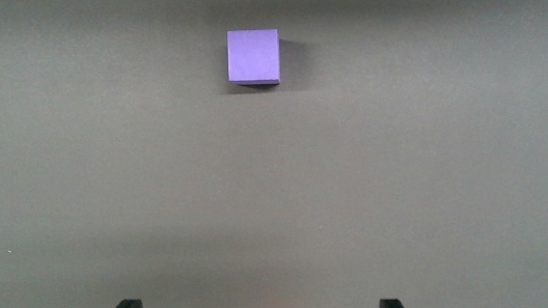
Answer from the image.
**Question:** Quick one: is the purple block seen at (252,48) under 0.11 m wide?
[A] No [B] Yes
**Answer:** [B] Yes

